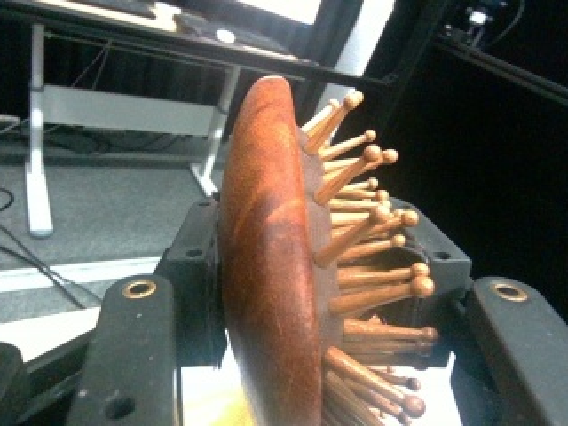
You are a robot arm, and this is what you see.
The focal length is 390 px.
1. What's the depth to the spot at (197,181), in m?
The spot at (197,181) sits about 1.866 meters away.
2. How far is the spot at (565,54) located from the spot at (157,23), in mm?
That's roughly 1160 millimeters.
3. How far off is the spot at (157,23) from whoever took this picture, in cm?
It's 113.9 centimeters away.
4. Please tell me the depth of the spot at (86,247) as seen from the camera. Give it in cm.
Estimated at 130.4 centimeters.
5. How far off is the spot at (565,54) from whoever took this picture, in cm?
About 108.4 centimeters.
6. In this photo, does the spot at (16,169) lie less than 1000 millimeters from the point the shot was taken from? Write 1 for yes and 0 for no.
0
